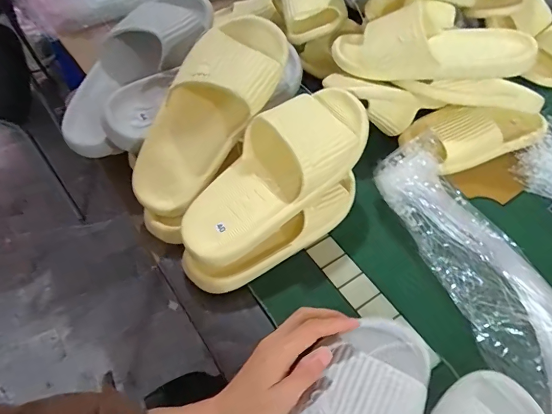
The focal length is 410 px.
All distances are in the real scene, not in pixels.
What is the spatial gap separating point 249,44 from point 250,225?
0.237 meters

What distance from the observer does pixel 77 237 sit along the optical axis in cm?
134.0

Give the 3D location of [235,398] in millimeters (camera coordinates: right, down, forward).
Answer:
(-35, 164, 347)

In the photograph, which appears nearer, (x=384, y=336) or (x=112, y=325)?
(x=384, y=336)

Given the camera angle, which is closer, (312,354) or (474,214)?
(312,354)

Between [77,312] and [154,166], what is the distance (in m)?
0.926

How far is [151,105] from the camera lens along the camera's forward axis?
0.527 meters

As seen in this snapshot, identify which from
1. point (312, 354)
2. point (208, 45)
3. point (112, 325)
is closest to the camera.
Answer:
point (312, 354)

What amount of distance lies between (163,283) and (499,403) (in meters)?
1.032

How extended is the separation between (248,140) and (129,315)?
91.9cm

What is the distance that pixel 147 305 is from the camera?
47.71 inches

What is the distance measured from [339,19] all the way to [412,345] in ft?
1.718

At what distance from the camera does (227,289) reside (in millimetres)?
453

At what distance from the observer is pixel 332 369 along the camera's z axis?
14.65 inches

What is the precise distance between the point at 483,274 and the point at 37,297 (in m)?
1.278

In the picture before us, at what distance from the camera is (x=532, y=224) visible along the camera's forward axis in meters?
0.570

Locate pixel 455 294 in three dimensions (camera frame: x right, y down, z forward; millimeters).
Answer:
(203, 99, 461)

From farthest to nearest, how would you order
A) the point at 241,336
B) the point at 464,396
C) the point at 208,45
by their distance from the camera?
1. the point at 208,45
2. the point at 241,336
3. the point at 464,396

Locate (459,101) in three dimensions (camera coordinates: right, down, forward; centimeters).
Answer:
(27.5, -15.9, 61.2)

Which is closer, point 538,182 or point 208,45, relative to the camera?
point 208,45

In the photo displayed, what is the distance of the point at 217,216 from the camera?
45.6cm

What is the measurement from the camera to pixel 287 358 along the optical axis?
0.351 metres

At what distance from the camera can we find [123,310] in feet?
3.981
